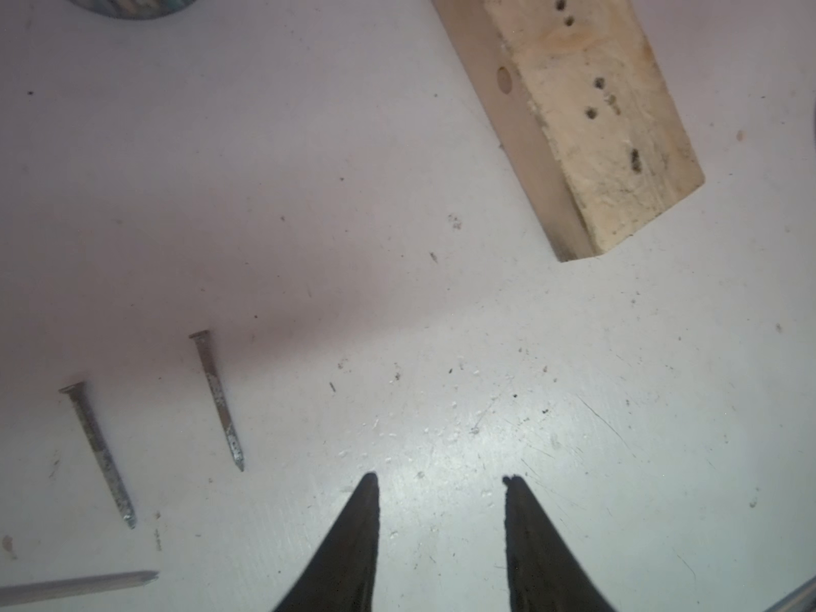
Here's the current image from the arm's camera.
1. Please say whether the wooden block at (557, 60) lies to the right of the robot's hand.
yes
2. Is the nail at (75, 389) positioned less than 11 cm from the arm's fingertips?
no
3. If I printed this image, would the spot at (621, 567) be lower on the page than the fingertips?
yes
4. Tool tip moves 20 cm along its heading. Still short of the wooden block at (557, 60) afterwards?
no
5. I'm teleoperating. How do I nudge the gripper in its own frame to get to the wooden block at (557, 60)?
5.9 cm to the right; 11.1 cm up; 14.0 cm forward
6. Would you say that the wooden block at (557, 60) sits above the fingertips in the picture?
yes
